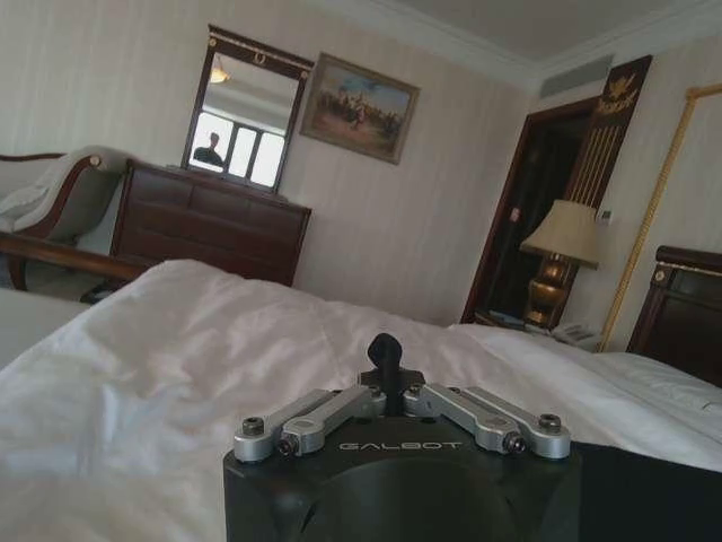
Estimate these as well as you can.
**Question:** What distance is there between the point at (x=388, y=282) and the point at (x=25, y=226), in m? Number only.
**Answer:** 2.47

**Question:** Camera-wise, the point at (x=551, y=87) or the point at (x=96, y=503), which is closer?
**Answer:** point at (x=96, y=503)

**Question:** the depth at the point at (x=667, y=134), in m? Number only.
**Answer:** 2.31

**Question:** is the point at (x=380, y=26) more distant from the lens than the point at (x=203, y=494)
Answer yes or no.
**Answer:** yes

